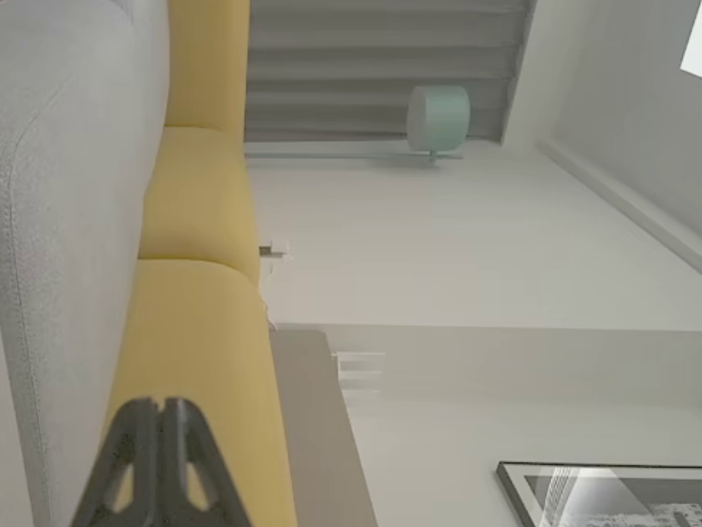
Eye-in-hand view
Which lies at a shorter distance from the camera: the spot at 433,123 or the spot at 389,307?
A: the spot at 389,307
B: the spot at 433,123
A
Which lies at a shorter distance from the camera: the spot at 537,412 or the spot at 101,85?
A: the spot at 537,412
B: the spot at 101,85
B
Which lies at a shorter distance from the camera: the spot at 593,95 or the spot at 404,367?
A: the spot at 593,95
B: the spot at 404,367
B
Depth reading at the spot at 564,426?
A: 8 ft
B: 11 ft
A
